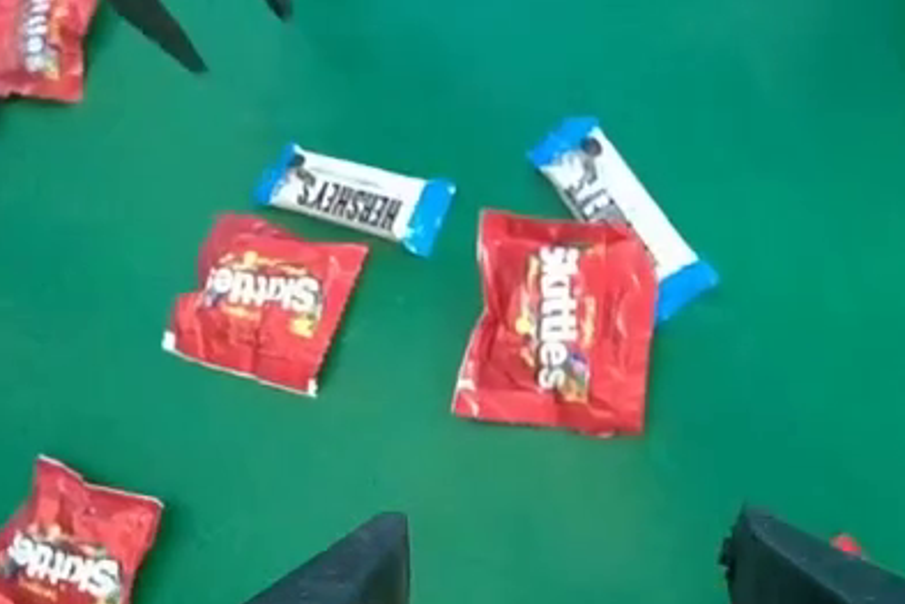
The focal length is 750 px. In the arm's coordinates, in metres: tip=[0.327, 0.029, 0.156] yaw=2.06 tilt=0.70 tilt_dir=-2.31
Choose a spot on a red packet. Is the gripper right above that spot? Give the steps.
Red packet: at (56, 572)
Spot straight below the gripper: (662, 597)
Error right in the picture: about -0.244 m
Error up in the picture: about 0.011 m
Picture right, in the arm's axes = (cos(yaw), sin(yaw)) = (cos(2.06), sin(2.06)) = (-0.470, 0.883)
Picture up, in the arm's axes = (-sin(yaw), cos(yaw)) = (-0.883, -0.470)
Move = error right * picture right + error up * picture up = -0.244 * (-0.470, 0.883) + 0.011 * (-0.883, -0.470) = (0.105, -0.221) m
Target = tip + move = (0.327, 0.029) + (0.105, -0.221) = (0.432, -0.192) m
Length of the move = sqrt(0.105^2 + (-0.221)^2) = 0.245 m
Lined up (within 0.02 m)? 0.245 >= 0.02, so no
